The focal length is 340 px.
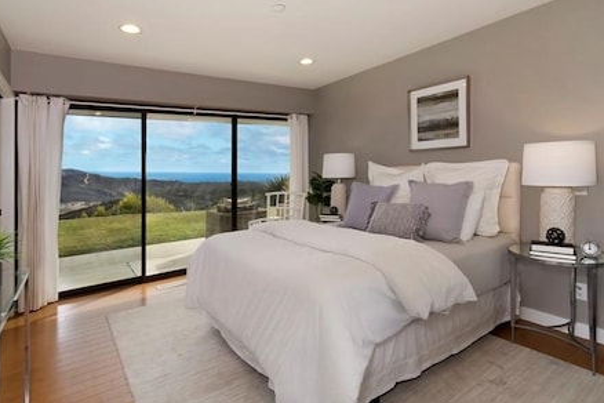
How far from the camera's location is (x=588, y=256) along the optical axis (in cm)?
225

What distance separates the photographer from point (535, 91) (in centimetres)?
268

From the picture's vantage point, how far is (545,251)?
91.8 inches

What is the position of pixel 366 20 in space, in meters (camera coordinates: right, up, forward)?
(0.52, 1.50, 2.72)

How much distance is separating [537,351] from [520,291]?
59 centimetres

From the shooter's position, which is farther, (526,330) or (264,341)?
(526,330)

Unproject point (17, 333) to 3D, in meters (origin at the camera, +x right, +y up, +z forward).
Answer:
(-2.30, -1.05, 2.79)

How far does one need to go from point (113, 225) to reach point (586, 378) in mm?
4323

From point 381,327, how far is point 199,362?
4.38 feet

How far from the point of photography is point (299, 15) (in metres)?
2.60

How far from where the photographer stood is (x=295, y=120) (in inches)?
194

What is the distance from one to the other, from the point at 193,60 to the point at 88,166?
1631 millimetres

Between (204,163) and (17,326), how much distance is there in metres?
2.44

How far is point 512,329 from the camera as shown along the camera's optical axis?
255 cm

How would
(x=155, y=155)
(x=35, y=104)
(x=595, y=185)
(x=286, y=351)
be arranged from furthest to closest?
(x=155, y=155) → (x=35, y=104) → (x=595, y=185) → (x=286, y=351)

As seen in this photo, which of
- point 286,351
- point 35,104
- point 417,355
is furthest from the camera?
point 35,104

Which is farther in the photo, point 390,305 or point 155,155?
point 155,155

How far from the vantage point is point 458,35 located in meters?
3.09

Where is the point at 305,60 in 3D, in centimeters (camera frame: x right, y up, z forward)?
(3, 157, 365)

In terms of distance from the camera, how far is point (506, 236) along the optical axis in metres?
2.80

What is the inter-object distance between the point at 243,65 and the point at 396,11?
6.00 feet

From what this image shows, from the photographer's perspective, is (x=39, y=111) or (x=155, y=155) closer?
(x=39, y=111)

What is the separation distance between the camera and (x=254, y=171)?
15.8 feet
